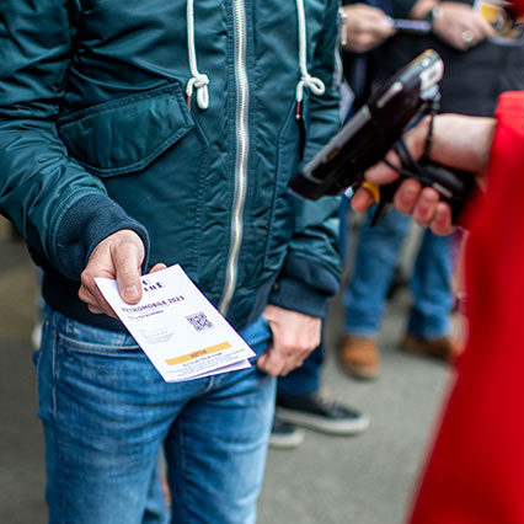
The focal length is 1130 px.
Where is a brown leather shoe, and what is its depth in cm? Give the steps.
Position in the image: (432, 347)
Opposite edges: (401, 343), (458, 351)
Size in pixels = √((458 − 401)² + (351 − 343)²) = 58 px
True size ≈ 13.3 cm
Depth = focal length × true size ÷ size in pixels = 1130 × 13.3 ÷ 58 = 259.1 cm
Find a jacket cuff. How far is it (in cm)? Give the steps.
Position in the image: (91, 233)
Opposite edges: (54, 255), (124, 212)
Size in pixels = √((124 − 54)² + (255 − 212)²) = 82 px
True size ≈ 8.2 cm
Depth = focal length × true size ÷ size in pixels = 1130 × 8.2 ÷ 82 = 113.0 cm
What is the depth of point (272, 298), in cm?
136.2
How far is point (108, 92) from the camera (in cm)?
116.8
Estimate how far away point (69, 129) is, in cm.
118.6
